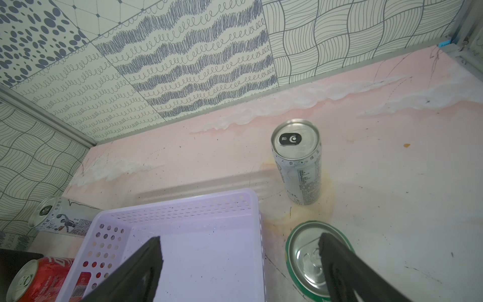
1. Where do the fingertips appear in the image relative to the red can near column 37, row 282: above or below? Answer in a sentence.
In the image, the fingertips are above the red can near column 37, row 282.
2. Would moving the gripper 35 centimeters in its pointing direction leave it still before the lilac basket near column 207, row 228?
nope
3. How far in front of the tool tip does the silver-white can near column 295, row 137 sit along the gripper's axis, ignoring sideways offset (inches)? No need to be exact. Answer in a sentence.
The approach-axis offset between the TCP and the silver-white can near column 295, row 137 is 5 inches.
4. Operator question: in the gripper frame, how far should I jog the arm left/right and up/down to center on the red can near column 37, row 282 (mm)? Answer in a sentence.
To line the gripper up with the red can near column 37, row 282 in its own frame, it should move 325 millimeters to the left and 215 millimeters down.
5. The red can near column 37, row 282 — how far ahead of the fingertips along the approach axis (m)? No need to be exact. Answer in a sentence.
Measured along the approach axis, the fingertips are short of the red can near column 37, row 282 by 0.09 meters.
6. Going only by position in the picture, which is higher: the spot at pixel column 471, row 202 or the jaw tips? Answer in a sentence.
The spot at pixel column 471, row 202 is higher in the picture.
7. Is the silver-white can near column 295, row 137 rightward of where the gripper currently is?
yep
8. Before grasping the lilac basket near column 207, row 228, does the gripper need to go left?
yep
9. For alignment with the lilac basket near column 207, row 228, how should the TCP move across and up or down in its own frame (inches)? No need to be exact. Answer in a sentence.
The in-plane displacement from the gripper axis to the lilac basket near column 207, row 228 amounts to 3 inches to the left and 7 inches down.
